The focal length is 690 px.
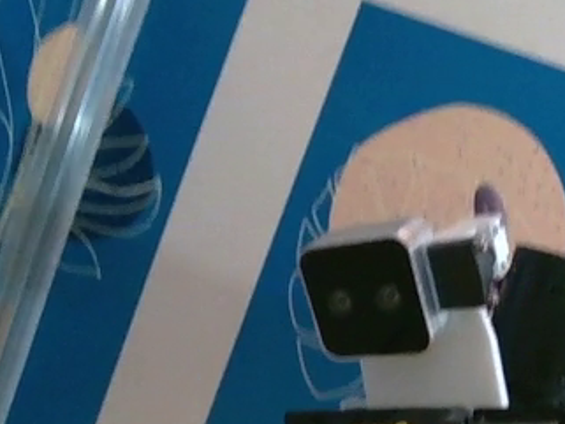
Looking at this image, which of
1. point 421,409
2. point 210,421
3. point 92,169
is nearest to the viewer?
point 421,409

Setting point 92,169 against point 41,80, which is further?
point 92,169

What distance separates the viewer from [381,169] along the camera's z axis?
0.695 meters

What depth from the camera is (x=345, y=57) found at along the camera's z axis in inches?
28.12

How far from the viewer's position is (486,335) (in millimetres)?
218

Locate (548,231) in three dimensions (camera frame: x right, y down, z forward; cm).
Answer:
(25.8, 1.8, 65.0)

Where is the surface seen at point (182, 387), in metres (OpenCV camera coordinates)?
(-0.104, 0.183, 0.722)

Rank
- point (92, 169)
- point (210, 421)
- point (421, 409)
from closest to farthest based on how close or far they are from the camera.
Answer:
1. point (421, 409)
2. point (210, 421)
3. point (92, 169)

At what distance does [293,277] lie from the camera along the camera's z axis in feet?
2.315

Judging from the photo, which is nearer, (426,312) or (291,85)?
(426,312)

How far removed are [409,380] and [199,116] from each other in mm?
549

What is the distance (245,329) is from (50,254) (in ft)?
0.728

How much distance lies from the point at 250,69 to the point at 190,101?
70mm

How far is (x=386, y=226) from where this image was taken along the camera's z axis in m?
0.226

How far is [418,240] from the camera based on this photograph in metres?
0.217

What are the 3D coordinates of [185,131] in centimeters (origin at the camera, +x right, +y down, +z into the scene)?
(-9.7, -8.1, 74.6)

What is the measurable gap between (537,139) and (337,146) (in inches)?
7.79

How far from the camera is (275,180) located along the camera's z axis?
0.719m

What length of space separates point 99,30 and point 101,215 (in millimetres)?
186

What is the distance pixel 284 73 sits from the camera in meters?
0.727

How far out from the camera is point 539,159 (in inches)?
25.95

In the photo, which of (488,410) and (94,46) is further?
(94,46)
